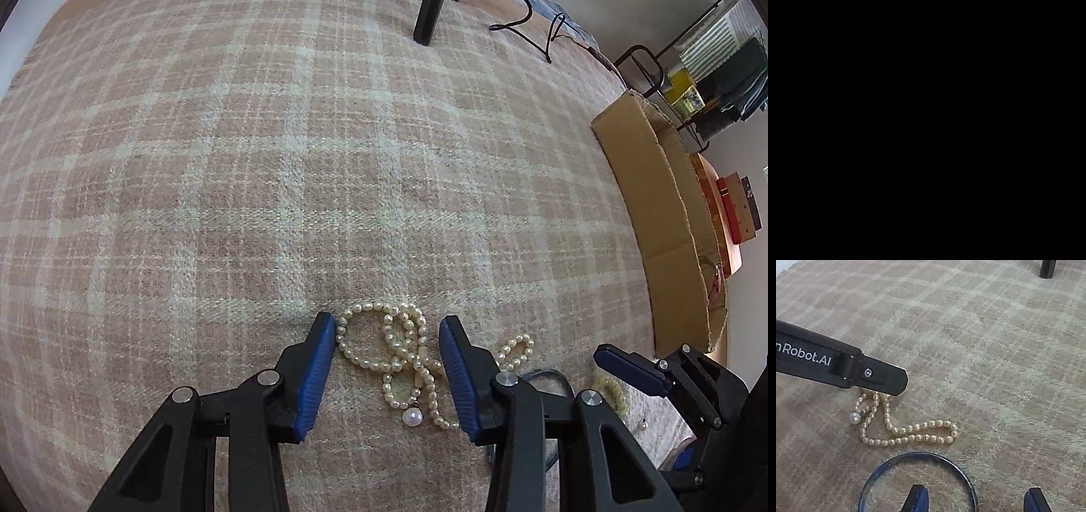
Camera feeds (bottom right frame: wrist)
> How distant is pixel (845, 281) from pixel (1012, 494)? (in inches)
I'd say 13.1 inches.
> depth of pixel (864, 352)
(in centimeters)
Its depth is about 22.4 centimeters.
